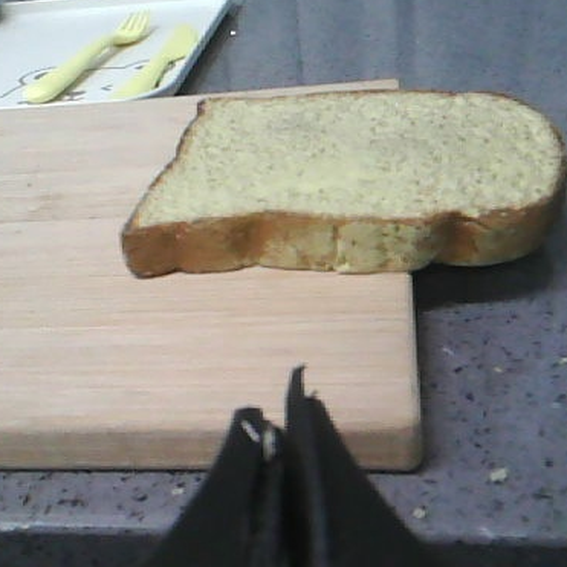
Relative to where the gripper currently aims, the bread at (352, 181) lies 1.0 inches to the right and 0.2 inches up.
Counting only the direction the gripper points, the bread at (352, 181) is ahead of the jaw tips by 5.9 inches.
